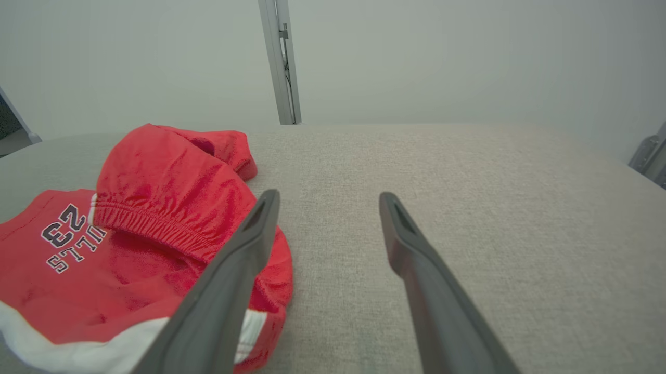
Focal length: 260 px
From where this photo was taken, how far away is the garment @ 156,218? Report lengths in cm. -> 18.1
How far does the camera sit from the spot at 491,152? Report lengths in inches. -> 12.7
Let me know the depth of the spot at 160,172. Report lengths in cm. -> 20.1
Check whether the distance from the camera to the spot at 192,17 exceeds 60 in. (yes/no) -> No
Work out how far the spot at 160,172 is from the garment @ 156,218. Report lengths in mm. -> 41
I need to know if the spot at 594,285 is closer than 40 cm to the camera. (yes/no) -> Yes
